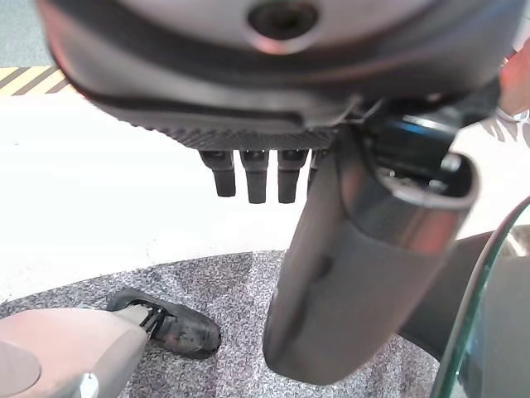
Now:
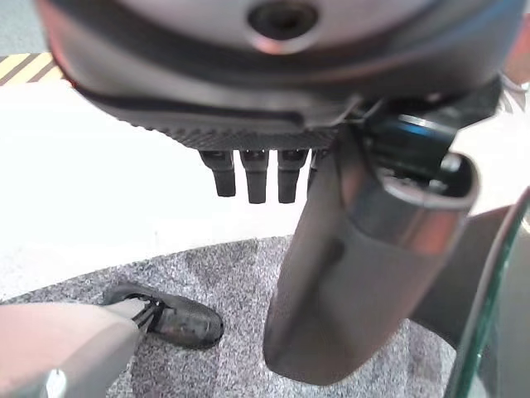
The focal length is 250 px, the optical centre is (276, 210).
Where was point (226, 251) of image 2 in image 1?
[227, 262]
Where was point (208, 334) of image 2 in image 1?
[206, 344]
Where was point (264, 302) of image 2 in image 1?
[262, 314]
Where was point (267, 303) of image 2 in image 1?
[264, 315]
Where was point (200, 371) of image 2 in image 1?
[196, 380]
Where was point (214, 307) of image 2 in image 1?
[212, 317]
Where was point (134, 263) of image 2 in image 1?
[138, 270]
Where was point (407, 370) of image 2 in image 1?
[399, 389]
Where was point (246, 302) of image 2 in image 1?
[244, 313]
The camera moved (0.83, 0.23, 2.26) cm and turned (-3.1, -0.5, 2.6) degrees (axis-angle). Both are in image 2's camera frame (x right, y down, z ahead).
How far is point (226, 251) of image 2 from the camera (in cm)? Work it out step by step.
Same point in image 1: (227, 262)
Lens distortion: small
Corrected for the turn = (227, 262) rotated by (3.1, 0.5, -2.6) degrees = (232, 250)
Shift in x = 232 - 226 = 6 px, too small to triangulate
Depth: about 48.2 cm
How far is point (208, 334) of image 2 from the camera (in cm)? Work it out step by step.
Same point in image 1: (206, 344)
Lens distortion: small
Corrected for the turn = (206, 344) rotated by (3.1, 0.5, -2.6) degrees = (216, 330)
Shift in x = 216 - 208 = 8 px, too small to triangulate
Depth: about 41.9 cm
